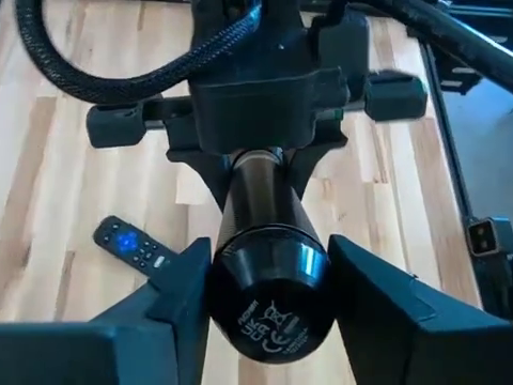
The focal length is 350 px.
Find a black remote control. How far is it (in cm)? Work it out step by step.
Position in the image: (121, 239)
Edge pixels: (124, 261), (143, 232)
Size in the image = √((143 − 124)² + (261 − 232)²) = 35 px
Real size ≈ 4.0 cm
Distance from the camera = focal length × real size / size in the image = 350 × 4.0 / 35 = 40.0 cm
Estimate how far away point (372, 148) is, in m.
0.524
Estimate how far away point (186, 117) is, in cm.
18.6
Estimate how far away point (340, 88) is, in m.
0.123
